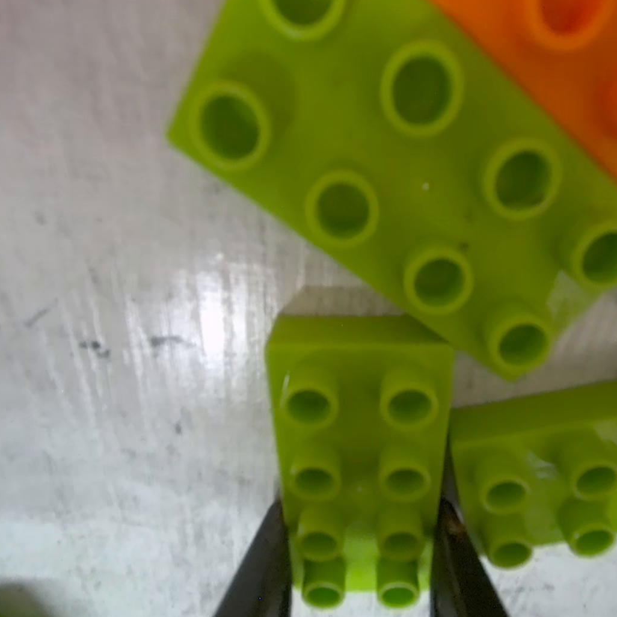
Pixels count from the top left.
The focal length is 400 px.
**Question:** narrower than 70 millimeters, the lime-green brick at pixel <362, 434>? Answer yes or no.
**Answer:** yes

